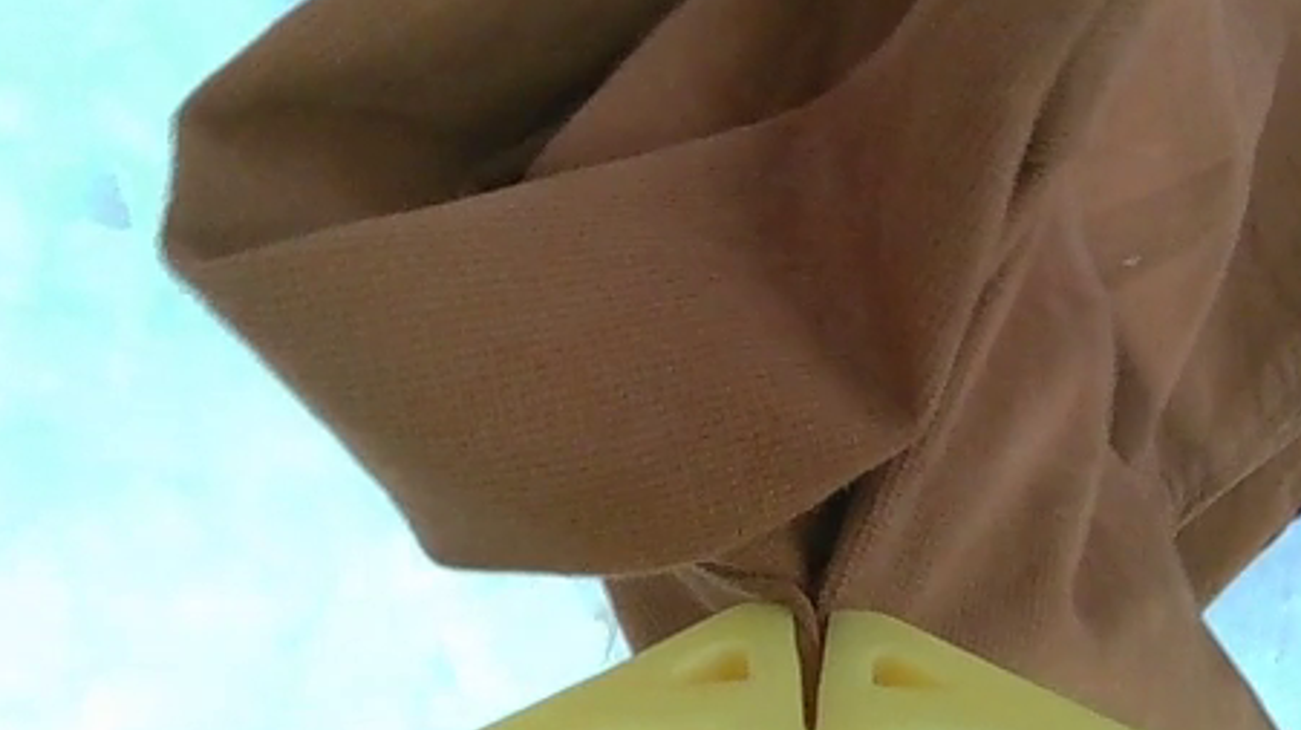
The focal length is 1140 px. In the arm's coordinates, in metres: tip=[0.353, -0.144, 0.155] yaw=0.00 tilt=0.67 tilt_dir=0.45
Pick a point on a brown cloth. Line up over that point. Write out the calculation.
Brown cloth: pixel (1039, 62)
Spot straight below the gripper: (370, 328)
Error right in the image ≈ 0.043 m
Error up in the image ≈ 0.049 m
Image right, in the arm's axes = (cos(yaw), sin(yaw)) = (cos(0.00), sin(0.00)) = (1.000, 0.000)
Image up, in the arm's axes = (-sin(yaw), cos(yaw)) = (0.000, 1.000)
Move = error right × image right + error up × image up = 0.043 × (1.000, 0.000) + 0.049 × (0.000, 1.000) = (0.043, 0.049) m
Goal = tip + move = (0.353, -0.144) + (0.043, 0.049) = (0.396, -0.095) m
Length of the move = √(0.043² + 0.049²) = 0.065 m
Lined up before the move (within 0.02 m)? 0.065 ≥ 0.02, so no
